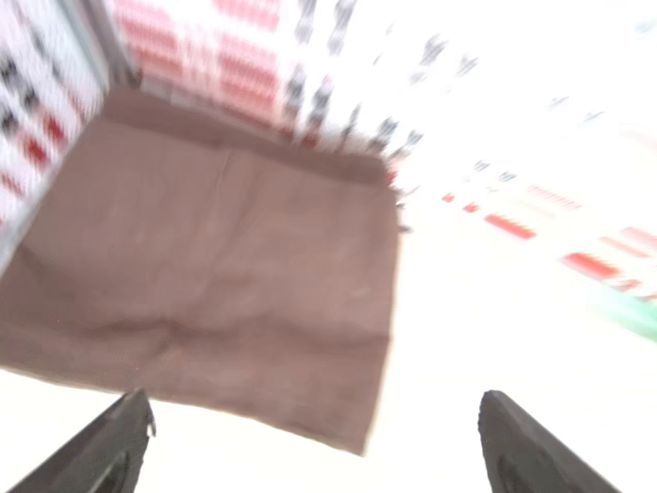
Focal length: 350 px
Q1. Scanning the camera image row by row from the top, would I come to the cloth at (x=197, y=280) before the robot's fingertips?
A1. yes

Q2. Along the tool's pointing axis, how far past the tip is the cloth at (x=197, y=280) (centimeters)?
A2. approximately 19.9cm

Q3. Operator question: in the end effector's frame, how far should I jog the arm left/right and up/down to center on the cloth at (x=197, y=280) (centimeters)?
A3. 10.4cm left, 10.8cm down

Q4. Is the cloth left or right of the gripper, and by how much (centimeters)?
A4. 10.4cm left

